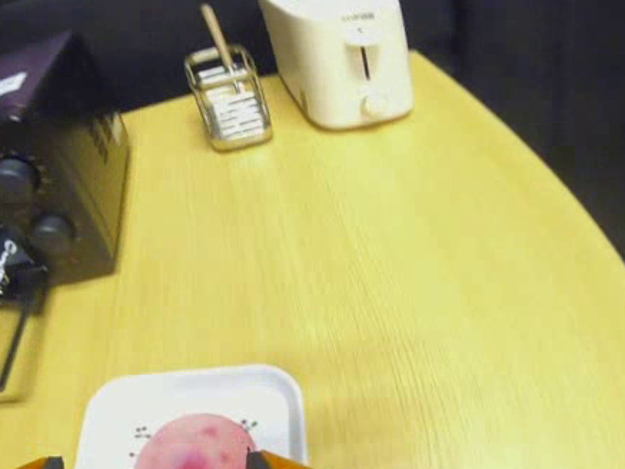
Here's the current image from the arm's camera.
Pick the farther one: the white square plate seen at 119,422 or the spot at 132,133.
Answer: the spot at 132,133
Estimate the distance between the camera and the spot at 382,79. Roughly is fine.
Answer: 48 cm
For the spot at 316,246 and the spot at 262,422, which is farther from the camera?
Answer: the spot at 316,246
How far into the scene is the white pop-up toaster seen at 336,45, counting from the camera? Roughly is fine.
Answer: 43 cm
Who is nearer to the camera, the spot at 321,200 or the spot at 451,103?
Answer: the spot at 321,200
